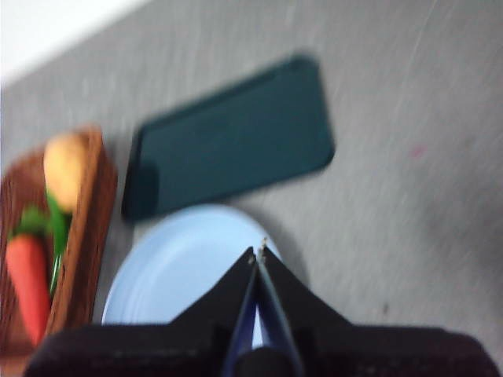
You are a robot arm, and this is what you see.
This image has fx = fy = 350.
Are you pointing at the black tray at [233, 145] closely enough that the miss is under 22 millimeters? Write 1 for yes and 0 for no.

0

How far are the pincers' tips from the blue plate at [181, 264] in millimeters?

262 millimeters

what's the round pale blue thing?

a plate

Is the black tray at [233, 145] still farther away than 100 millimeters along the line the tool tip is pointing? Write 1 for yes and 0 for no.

1

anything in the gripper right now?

No, the gripper doesn't appear to be holding anything.

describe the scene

A black gripper is over a pale blue plate on a grey surface, with a dark rectangular tray behind it and a brown wooden box of red, green and yellow food-like items on the left.

